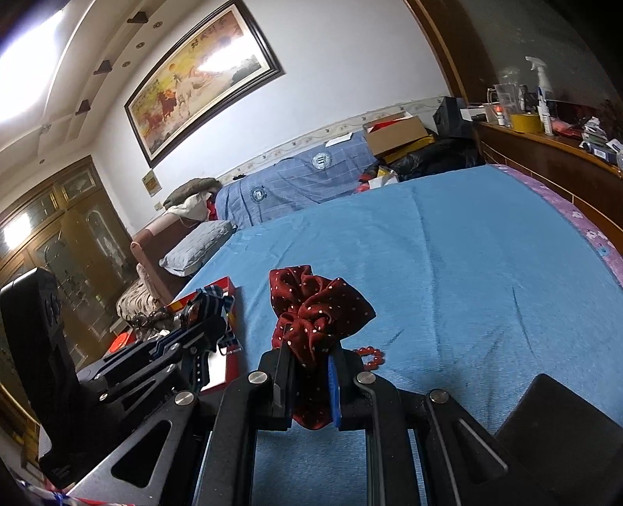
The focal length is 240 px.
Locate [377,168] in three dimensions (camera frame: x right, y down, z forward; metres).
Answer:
(0.409, -0.576, 1.248)

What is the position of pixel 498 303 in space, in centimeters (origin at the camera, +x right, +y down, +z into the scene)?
(20.3, 3.8, 19.1)

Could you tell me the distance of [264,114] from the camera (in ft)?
5.526

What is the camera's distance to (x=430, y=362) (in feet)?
0.605

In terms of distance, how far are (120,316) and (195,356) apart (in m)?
3.499

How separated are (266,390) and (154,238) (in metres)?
1.992

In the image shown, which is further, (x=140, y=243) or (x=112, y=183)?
(x=112, y=183)

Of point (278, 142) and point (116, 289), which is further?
point (116, 289)

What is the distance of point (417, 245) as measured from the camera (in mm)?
337

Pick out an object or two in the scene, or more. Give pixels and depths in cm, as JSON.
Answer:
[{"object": "painting", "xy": [203, 78], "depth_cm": 153.2}]

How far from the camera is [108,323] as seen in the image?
256.3 cm

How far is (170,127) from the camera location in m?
1.914

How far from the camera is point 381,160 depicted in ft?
4.047

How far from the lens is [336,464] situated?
0.460 ft

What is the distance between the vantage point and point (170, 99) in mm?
1709

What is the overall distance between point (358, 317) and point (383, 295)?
0.580 feet

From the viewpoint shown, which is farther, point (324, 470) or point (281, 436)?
point (281, 436)

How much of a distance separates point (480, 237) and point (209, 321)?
1.184 feet
